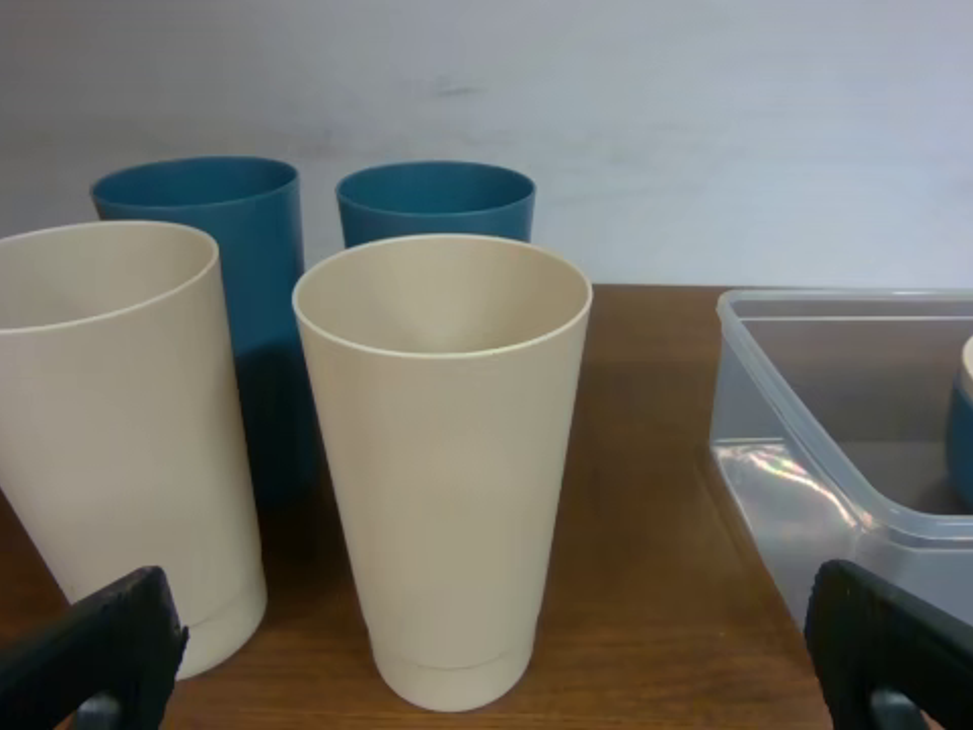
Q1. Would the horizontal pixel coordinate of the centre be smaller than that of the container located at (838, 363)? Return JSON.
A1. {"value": "yes"}

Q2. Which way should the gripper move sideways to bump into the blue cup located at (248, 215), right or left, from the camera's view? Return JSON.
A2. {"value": "left"}

